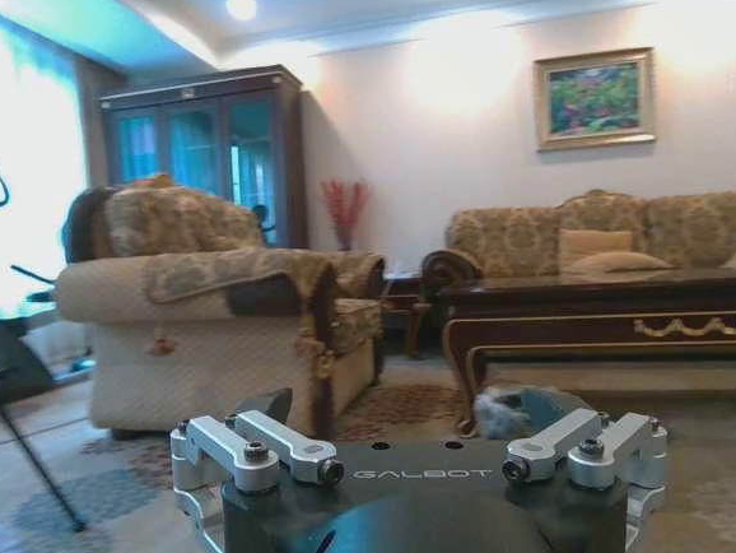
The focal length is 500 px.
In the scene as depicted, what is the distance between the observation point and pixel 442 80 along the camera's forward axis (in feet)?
12.488

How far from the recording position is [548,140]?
3.621m

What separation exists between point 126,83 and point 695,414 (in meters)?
4.718

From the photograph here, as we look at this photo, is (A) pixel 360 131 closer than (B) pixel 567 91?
No

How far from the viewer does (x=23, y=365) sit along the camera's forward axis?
2.543 m

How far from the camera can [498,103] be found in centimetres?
370.8

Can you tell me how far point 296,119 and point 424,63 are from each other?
1075 millimetres

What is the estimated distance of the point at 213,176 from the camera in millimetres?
3882

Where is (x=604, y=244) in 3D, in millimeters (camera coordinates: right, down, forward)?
(1518, -207, 3173)

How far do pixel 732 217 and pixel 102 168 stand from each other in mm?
4563

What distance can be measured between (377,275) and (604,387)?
1164mm

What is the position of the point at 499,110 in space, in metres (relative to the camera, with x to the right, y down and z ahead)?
(0.981, -1.230, 3.706)

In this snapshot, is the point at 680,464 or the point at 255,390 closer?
the point at 680,464

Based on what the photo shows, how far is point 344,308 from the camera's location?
76.69 inches

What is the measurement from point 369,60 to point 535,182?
1.597m

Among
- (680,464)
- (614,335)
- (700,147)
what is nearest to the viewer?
(680,464)

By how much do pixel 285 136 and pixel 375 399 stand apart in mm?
2293

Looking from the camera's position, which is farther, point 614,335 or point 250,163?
point 250,163

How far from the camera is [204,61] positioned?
13.550ft

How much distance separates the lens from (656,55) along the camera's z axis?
343.6 centimetres

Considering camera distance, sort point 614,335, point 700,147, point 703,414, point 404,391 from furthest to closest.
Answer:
point 700,147 > point 404,391 > point 703,414 > point 614,335

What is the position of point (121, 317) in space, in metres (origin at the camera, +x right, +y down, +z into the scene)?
(-0.826, 0.140, 1.702)

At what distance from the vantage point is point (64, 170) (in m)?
3.867
